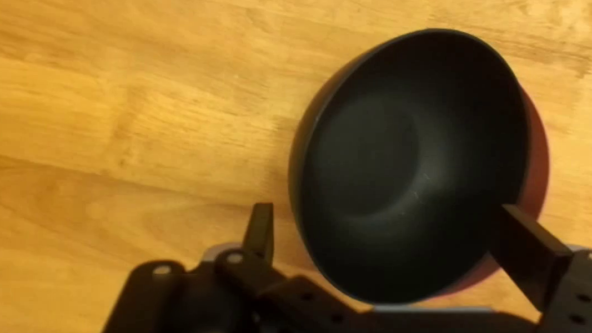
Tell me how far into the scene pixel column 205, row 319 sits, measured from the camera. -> Looks like 11.3cm.
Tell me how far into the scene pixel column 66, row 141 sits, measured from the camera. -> Looks like 33.1cm.
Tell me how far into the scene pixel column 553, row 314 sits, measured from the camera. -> Looks like 8.3cm.
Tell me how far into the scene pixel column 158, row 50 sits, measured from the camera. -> Looks like 32.3cm.
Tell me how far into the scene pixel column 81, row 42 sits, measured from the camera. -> Looks like 32.4cm.
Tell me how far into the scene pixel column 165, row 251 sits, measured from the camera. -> Looks like 33.8cm.
